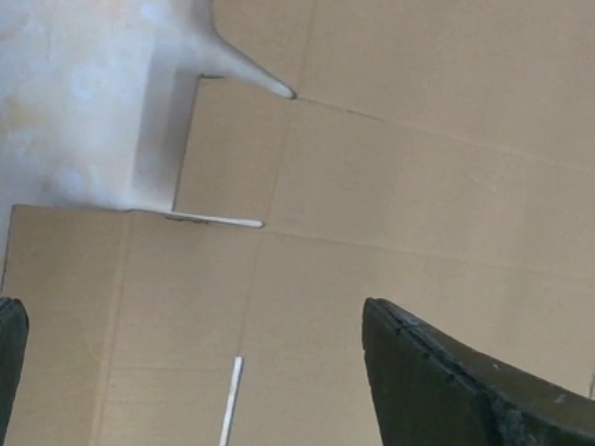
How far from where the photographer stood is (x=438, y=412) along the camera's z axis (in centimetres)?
10.8

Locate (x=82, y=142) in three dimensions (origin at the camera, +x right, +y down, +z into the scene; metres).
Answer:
(-0.084, -0.031, 0.223)

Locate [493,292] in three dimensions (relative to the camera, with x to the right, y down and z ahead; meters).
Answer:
(0.106, 0.039, 0.352)

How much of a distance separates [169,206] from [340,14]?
11.7cm

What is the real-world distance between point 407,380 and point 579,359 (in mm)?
319

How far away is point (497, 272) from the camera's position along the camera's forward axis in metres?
0.352

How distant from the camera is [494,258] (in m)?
0.349

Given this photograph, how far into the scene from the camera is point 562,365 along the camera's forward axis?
393 mm

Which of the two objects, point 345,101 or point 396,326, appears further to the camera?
point 345,101

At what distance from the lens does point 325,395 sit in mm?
302

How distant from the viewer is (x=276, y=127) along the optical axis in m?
0.267

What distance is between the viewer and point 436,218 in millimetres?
323

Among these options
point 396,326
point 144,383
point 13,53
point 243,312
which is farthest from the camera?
point 243,312

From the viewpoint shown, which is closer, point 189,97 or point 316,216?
point 189,97

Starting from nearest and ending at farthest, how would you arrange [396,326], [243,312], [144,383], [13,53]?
[396,326] → [13,53] → [144,383] → [243,312]

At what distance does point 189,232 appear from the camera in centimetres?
25.2

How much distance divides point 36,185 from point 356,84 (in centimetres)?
15.2

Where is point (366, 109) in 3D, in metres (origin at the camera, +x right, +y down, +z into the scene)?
(0.031, -0.053, 0.291)

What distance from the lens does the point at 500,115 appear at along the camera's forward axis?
1.102 feet

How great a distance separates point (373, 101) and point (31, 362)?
0.633 ft

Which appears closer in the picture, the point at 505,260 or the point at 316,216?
the point at 316,216

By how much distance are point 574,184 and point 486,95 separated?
88mm

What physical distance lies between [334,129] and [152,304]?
116mm
